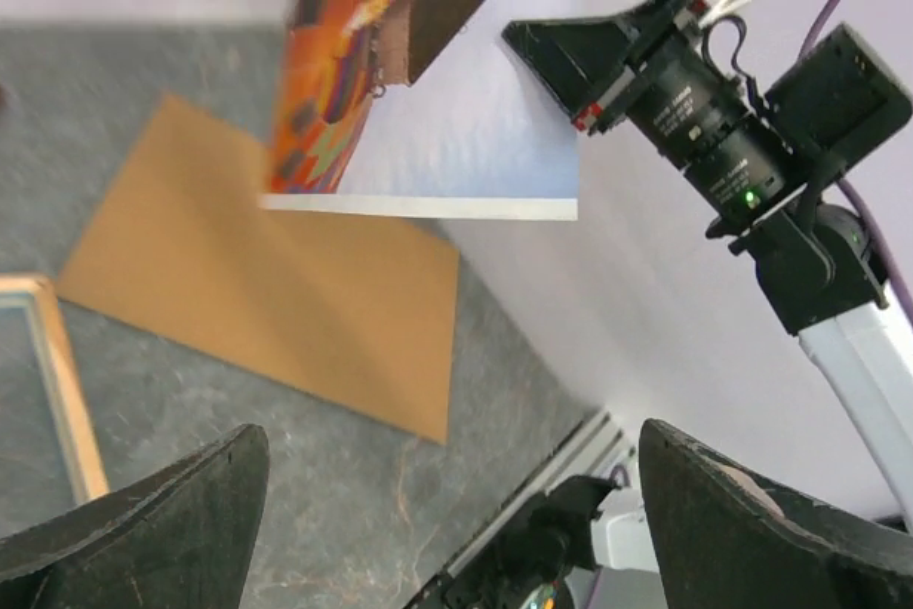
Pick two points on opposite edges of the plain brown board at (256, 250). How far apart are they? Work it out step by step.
Actual size ≈ 40.1 cm
Edges: (110, 194), (453, 326)
Size in the image = sqrt((453 - 110)^2 + (326 - 194)^2) = 368 px
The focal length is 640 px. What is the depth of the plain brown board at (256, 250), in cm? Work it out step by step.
Distance = focal length * actual size / size in the image = 640 * 40.1 / 368 = 69.7 cm
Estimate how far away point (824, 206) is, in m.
0.392
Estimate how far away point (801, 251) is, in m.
0.384
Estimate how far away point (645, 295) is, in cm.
81.5
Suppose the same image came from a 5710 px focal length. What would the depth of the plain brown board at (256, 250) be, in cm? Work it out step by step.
Distance = focal length * actual size / size in the image = 5710 * 40.1 / 368 = 622.2 cm
